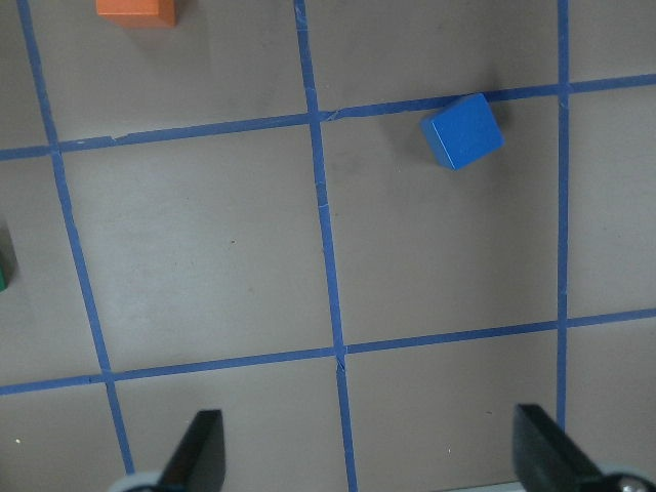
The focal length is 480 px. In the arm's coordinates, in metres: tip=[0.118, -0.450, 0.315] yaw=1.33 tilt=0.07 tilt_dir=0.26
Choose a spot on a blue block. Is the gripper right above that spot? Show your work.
Blue block: at (463, 132)
Spot straight below the gripper: (333, 252)
Error right in the picture: about 0.112 m
Error up in the picture: about 0.110 m
Picture right, in the arm's axes = (cos(yaw), sin(yaw)) = (cos(1.33), sin(1.33)) = (0.238, 0.971)
Picture up, in the arm's axes = (-sin(yaw), cos(yaw)) = (-0.971, 0.238)
Move = error right * picture right + error up * picture up = 0.112 * (0.238, 0.971) + 0.110 * (-0.971, 0.238) = (-0.080, 0.135) m
New position = tip + move = (0.118, -0.450) + (-0.080, 0.135) = (0.038, -0.315) m
Distance to move = sqrt((-0.080)^2 + 0.135^2) = 0.157 m
Lined up (within 0.02 m)? 0.157 >= 0.02, so no
